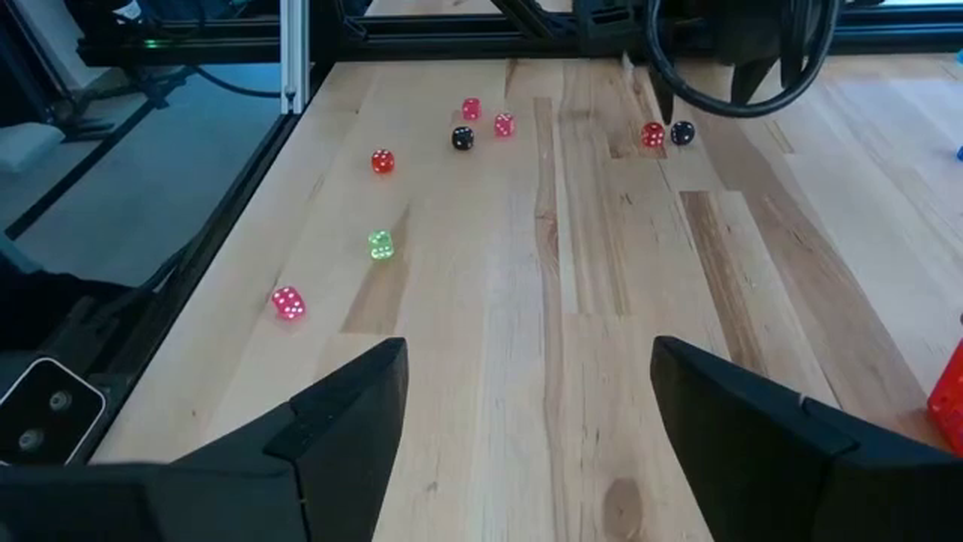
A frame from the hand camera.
Q1. Check whether the green die near column 379, row 240 lies right of the TCP.
A1. No

Q2. How far does the red die near column 289, row 303 sit to either side of the jaws?
A2. Left: 12.6 centimeters

Q3. Depth reading at the green die near column 379, row 240?
A3. 31.1 centimeters

Q4. Question for the scene: gripper goes 40 centimeters ahead in its facing direction — is the red die near column 289, row 303 still beyond it?
A4. No

